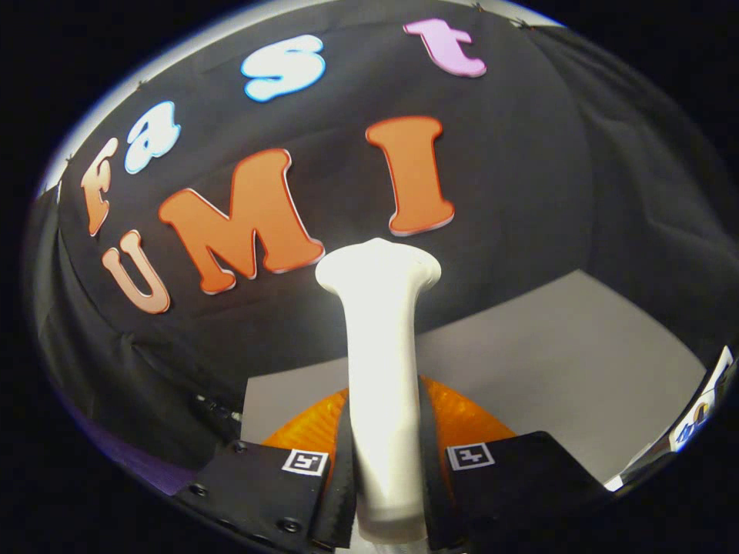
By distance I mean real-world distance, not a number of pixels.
> Say how far point 491,366 is from point 211,195. No need to be exact. Don't use digits.
Twenty-five inches.
> If you measured straight from point 396,409 to point 440,256 with a ruler, what would you get? No need to be exact. Don't use digits.
Twenty-two inches.
> Please report the distance between the lens and point 211,195. No need to be exact. Don't use digits.
Eighteen inches.
> Give an estimate of the distance between point 250,271 and point 182,314. No need to be exact. Don't use digits.
Fourteen inches.
> how far away is point 491,366 from the camera in this shot
No need to be exact. Don't use digits.
Nine inches.
> What distance separates point 440,256 from the camera? No need to be exact. Don't use digits.
Twenty-four inches.
